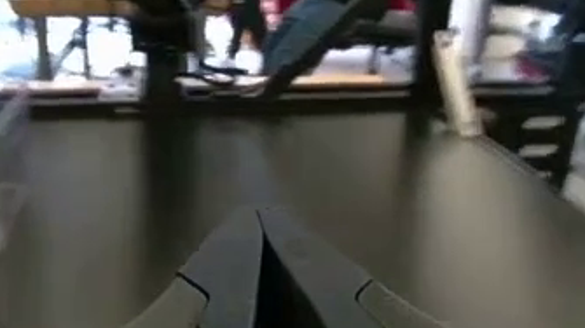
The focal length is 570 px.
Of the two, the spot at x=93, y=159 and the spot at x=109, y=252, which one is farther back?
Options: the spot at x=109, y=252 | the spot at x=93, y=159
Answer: the spot at x=93, y=159
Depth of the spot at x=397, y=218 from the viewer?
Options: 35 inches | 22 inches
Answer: 22 inches
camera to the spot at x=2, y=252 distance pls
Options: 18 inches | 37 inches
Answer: 18 inches
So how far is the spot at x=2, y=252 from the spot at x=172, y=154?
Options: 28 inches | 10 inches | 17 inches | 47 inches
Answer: 10 inches
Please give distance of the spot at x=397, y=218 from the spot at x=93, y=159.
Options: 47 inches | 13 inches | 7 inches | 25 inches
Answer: 13 inches
